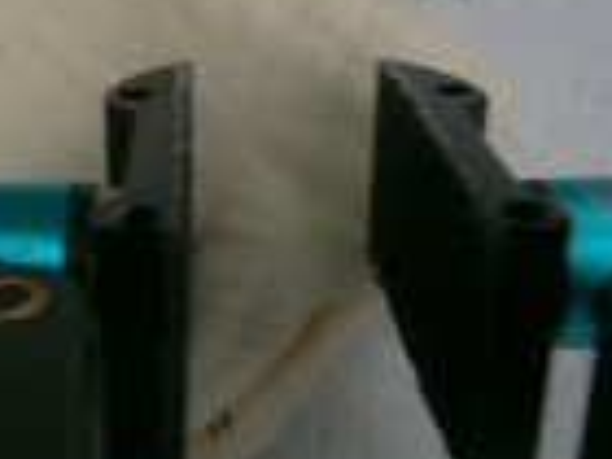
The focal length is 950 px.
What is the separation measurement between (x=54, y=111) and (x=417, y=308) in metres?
0.04

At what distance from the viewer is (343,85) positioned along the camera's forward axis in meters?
0.11

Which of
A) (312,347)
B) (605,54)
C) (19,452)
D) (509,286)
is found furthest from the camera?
(605,54)

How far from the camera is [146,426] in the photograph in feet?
0.24

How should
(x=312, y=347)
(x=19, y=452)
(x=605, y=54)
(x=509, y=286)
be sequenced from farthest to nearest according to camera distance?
(x=605, y=54) > (x=312, y=347) > (x=509, y=286) > (x=19, y=452)

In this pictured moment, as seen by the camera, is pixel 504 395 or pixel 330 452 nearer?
pixel 504 395

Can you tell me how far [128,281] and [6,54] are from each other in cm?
4.7

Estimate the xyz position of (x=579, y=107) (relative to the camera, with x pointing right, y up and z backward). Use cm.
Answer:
(3.6, 1.7, -13.3)

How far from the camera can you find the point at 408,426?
0.11 meters

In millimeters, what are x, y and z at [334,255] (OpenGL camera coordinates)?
(3, -2, -100)

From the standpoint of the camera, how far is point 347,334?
0.327 feet

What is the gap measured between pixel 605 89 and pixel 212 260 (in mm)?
67

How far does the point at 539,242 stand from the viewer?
7.1 centimetres

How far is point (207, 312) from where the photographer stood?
0.10 metres

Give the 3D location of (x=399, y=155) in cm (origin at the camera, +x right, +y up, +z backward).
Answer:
(0.9, 0.7, -9.1)

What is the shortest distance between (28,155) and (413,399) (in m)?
0.05

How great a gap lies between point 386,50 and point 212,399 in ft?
0.14

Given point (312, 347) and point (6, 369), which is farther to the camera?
point (312, 347)

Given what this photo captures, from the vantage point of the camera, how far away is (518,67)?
0.13 meters

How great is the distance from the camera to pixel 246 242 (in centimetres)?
9.9

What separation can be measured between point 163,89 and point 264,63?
21 millimetres

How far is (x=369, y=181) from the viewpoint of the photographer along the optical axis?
0.339 ft

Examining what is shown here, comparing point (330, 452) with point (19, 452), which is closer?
point (19, 452)
